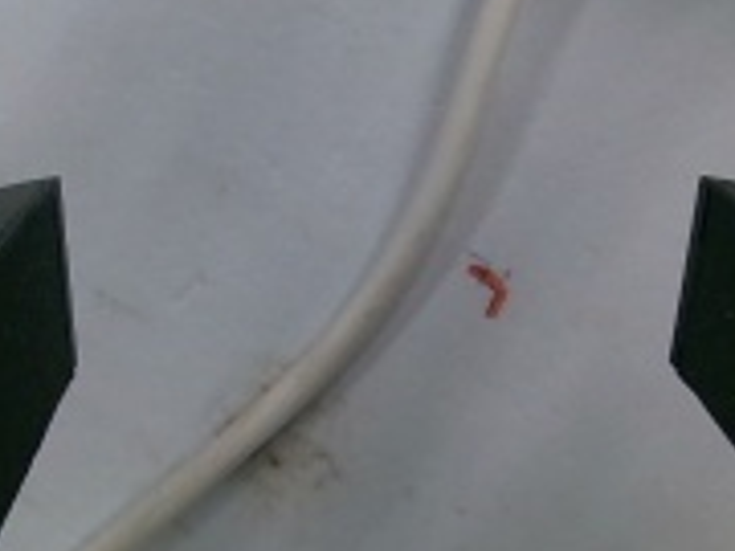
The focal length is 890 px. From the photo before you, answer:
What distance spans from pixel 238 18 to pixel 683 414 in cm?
11.9

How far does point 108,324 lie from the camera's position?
184 mm

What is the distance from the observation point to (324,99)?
0.590 ft

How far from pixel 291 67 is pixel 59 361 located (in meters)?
0.089

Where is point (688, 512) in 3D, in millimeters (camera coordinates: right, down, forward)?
(62, 46, 182)

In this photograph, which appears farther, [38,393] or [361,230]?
[361,230]

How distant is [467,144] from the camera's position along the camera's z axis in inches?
6.79

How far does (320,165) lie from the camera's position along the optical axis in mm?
180

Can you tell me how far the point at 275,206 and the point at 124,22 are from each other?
0.165 feet

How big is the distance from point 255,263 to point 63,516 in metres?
0.068

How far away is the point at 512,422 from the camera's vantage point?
0.596 ft

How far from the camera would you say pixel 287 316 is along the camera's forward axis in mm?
182

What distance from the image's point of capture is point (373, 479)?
183mm

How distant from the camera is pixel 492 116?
0.178m

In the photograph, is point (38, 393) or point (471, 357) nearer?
point (38, 393)

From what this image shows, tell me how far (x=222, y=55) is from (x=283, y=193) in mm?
32

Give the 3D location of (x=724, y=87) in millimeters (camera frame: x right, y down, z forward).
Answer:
(69, -37, 177)

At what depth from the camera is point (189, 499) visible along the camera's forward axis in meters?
0.182

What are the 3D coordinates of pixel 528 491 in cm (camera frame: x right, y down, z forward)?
(3.2, 4.3, 18.2)
